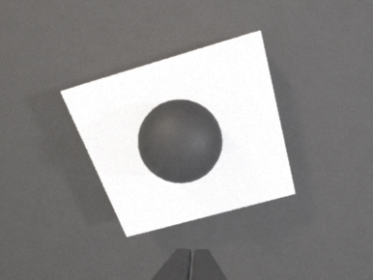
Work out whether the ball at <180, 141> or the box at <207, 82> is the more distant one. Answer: The box
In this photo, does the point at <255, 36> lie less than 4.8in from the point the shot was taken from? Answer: No
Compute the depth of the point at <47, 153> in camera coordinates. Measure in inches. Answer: About 12.9in
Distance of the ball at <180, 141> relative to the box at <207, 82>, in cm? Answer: About 7.5cm
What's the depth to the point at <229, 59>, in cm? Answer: About 24.0cm
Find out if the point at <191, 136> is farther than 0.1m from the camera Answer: Yes
